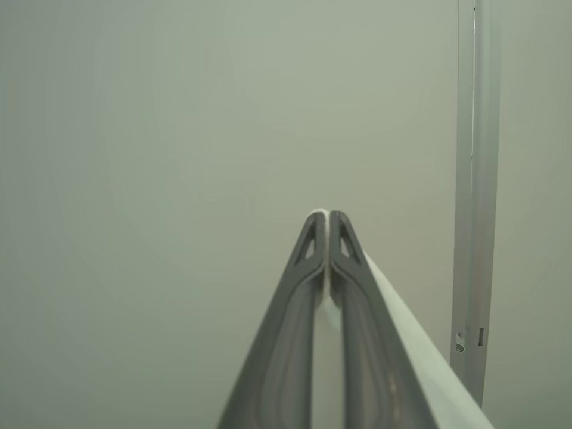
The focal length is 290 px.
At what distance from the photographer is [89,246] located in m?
0.44

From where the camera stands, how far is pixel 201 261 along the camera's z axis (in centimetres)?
45.1

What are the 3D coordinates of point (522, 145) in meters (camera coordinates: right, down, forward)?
(0.390, -0.114, 0.432)

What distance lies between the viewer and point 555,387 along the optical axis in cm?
50.2

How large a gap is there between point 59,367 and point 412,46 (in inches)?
28.47

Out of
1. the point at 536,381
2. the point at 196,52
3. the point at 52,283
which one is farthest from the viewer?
the point at 536,381

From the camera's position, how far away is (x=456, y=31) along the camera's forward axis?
15.95 inches

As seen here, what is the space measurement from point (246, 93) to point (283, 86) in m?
0.06

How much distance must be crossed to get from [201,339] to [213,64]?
0.41 metres

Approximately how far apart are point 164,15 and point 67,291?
41.6cm

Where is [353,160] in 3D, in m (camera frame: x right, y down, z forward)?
(0.103, -0.084, 0.437)

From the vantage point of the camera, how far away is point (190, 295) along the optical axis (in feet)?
1.50

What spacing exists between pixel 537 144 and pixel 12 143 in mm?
794

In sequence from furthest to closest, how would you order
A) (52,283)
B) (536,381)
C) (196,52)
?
(536,381) → (52,283) → (196,52)

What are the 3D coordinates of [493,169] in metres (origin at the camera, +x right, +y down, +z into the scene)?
(0.340, -0.074, 0.440)

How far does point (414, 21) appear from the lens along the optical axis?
403 millimetres

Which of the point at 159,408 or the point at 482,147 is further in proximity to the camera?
the point at 159,408

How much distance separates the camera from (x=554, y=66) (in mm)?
409

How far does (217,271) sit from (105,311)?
17.4cm

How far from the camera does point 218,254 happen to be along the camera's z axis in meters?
0.45

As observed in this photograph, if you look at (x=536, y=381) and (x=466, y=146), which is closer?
(x=466, y=146)

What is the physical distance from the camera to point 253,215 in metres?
0.45
